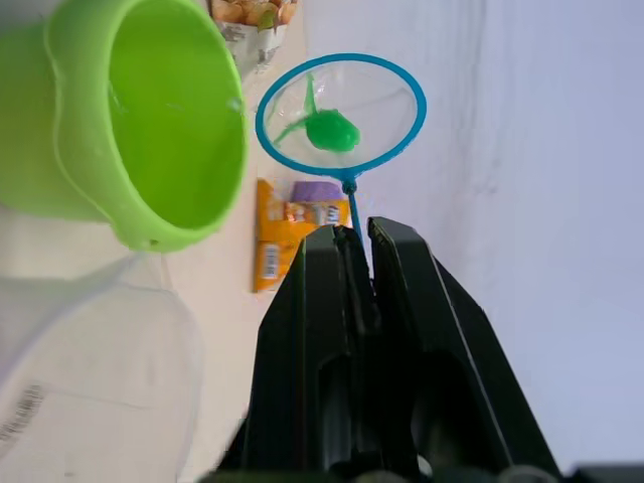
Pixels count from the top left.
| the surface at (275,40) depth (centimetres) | 33 |
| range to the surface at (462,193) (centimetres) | 67 |
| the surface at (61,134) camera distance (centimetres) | 13 |
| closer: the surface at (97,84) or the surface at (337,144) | surface at (97,84) |
